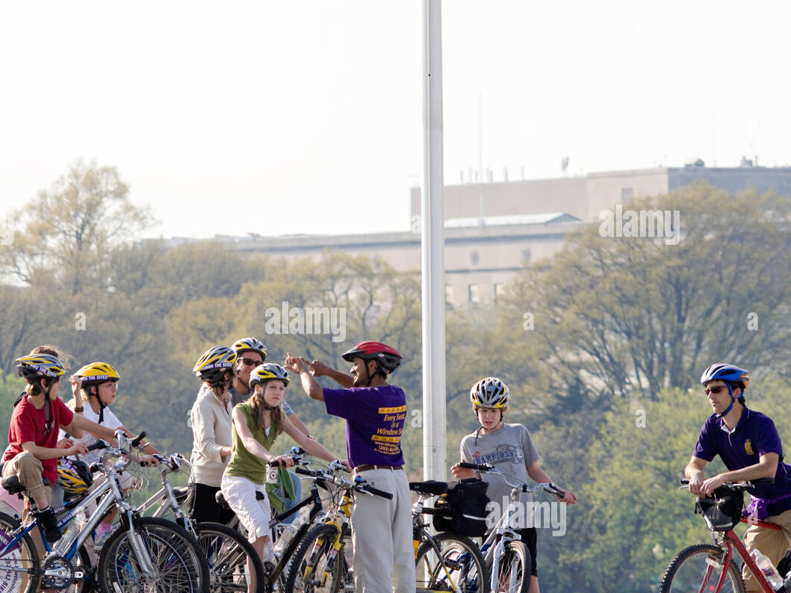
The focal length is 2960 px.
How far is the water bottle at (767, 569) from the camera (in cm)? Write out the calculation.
Opposite edges: (754, 549), (781, 587)
True size ≈ 24.4 cm
Size in pixels = √((781 − 754)² + (587 − 549)²) = 47 px
Distance from the camera = focal length × true size / size in pixels = 2960 × 24.4 / 47 = 1536.7 cm
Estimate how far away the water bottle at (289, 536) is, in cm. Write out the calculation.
Opposite edges: (311, 505), (272, 550)
True size ≈ 32.4 cm
Size in pixels = √((311 − 272)² + (550 − 505)²) = 60 px
Distance from the camera = focal length × true size / size in pixels = 2960 × 32.4 / 60 = 1598.4 cm
